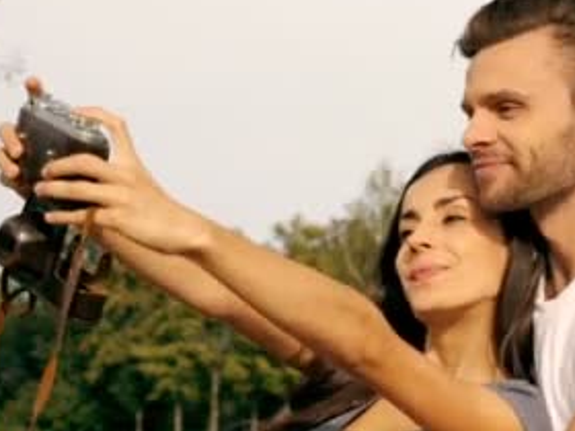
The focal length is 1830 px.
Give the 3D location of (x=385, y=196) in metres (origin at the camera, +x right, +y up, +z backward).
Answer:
(2.64, 0.53, -49.62)

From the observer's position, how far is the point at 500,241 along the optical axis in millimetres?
3931

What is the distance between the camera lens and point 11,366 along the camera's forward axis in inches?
2484

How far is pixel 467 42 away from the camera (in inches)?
154

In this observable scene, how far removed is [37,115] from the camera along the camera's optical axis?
3355mm

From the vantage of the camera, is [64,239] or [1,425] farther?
[1,425]

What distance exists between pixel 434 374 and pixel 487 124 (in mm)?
610

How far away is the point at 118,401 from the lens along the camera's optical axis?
197 feet

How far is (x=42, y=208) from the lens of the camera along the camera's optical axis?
3.38 m

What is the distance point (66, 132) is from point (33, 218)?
28cm

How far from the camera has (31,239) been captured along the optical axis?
3.42 meters

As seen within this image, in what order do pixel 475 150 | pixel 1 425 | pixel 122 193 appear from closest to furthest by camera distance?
pixel 122 193
pixel 475 150
pixel 1 425

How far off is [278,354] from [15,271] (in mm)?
1236

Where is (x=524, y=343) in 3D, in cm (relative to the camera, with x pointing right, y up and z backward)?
(51, -27, -390)

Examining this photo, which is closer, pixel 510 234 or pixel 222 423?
pixel 510 234

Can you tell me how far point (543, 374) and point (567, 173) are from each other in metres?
0.42

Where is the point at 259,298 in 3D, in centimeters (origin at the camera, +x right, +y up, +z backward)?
(-5, -14, -319)

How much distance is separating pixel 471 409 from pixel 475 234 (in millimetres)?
556

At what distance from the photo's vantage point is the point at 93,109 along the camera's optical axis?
330 centimetres

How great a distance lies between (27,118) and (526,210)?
45.0 inches

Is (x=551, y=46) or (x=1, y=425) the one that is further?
(x=1, y=425)

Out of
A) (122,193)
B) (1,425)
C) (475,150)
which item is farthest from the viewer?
(1,425)

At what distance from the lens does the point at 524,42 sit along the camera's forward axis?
3.80m
